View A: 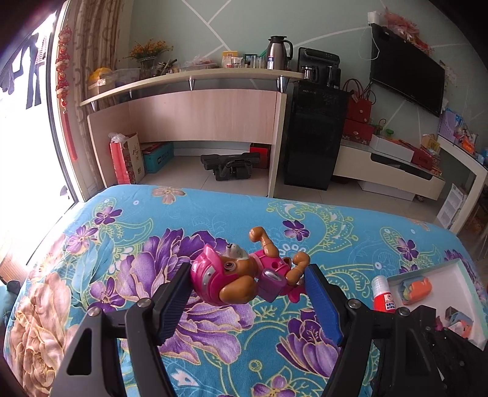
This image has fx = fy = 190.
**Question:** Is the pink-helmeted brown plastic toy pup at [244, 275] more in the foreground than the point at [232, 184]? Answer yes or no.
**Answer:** yes

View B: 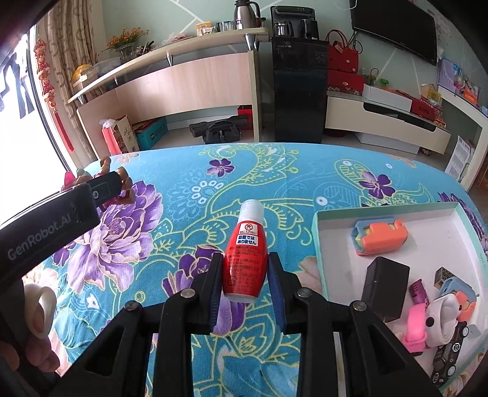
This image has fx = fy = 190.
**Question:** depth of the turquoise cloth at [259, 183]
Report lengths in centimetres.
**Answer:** 25.3

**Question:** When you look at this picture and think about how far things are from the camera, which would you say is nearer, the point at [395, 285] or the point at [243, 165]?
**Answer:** point at [395, 285]

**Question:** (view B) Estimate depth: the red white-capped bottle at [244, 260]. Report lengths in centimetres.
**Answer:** 10.6

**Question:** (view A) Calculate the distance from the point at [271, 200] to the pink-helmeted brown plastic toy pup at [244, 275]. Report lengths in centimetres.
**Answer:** 27.4

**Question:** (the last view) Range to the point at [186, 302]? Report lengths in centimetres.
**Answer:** 7.0

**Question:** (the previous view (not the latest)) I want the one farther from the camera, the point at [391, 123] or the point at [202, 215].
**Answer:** point at [391, 123]

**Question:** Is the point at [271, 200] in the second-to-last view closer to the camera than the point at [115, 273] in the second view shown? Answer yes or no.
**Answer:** no

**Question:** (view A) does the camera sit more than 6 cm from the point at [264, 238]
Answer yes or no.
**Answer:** yes

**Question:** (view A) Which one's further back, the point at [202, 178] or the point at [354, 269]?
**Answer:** point at [202, 178]

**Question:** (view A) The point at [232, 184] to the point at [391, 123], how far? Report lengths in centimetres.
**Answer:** 151.2

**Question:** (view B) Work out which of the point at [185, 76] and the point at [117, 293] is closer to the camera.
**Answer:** point at [117, 293]

